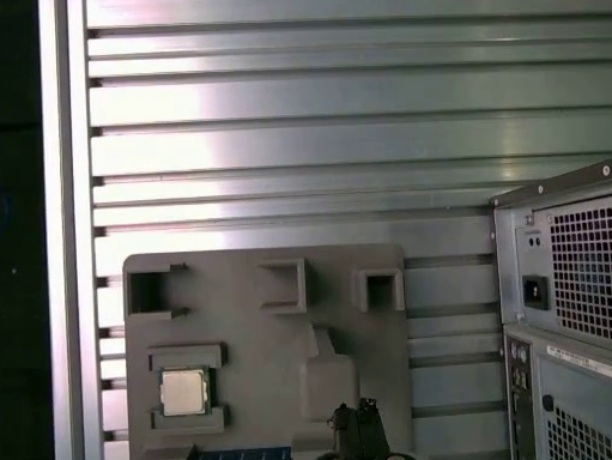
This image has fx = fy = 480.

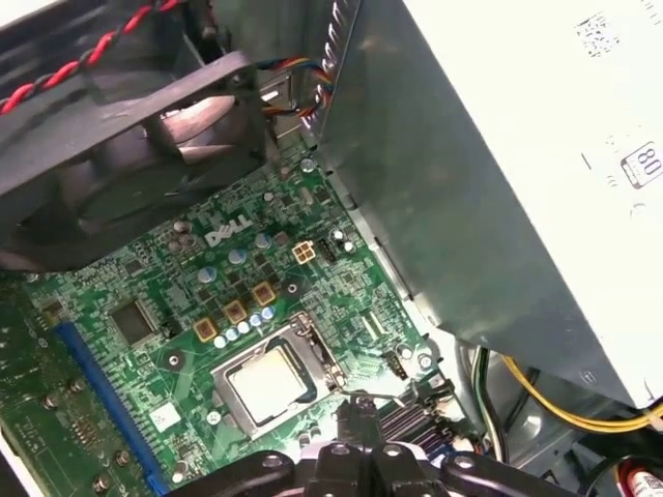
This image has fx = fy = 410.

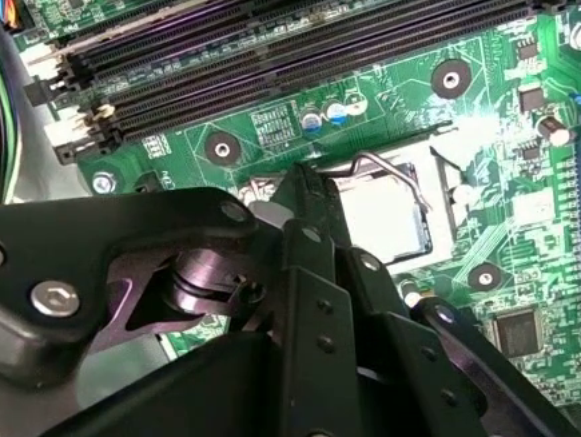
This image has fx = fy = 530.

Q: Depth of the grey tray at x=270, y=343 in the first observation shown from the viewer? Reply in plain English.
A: The camera is 14.5 inches from the grey tray at x=270, y=343 in the first observation shown.
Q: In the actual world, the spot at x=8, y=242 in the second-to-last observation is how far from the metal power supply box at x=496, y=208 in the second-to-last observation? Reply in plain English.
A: Roughly 5.8 inches in a straight line.
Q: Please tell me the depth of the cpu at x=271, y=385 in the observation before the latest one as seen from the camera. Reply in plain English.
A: Estimated at 8.8 inches.
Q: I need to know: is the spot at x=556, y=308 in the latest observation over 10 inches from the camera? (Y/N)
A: N
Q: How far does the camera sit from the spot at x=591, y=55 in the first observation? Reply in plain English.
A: That's 15.5 inches.
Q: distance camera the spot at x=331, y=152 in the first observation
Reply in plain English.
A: Somewhere near 15.1 inches.
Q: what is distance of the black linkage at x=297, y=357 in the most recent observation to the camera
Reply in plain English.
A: Looks like 3.0 inches.
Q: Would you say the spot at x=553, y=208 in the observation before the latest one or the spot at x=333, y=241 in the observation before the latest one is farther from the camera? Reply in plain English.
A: The spot at x=333, y=241 in the observation before the latest one sits farther back.
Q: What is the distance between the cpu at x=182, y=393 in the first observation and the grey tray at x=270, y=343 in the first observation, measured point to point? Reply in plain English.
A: Close to 2.9 inches.
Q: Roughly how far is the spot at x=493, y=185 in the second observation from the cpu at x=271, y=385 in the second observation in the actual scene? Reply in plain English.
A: 6.6 inches or so.
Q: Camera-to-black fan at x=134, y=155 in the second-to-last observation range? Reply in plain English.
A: Its depth is about 4.6 inches.
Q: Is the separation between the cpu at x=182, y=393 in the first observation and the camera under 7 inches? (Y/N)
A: N
